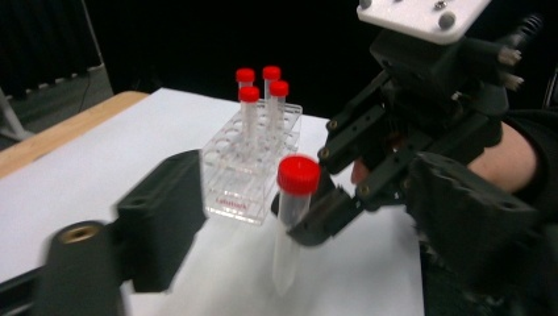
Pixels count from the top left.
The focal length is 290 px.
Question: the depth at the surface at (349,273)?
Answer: 27 centimetres

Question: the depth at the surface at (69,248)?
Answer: 6 centimetres

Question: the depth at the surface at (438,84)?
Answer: 14 centimetres

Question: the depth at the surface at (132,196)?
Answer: 7 centimetres

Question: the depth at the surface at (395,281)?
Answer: 27 centimetres

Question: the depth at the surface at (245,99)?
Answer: 30 centimetres

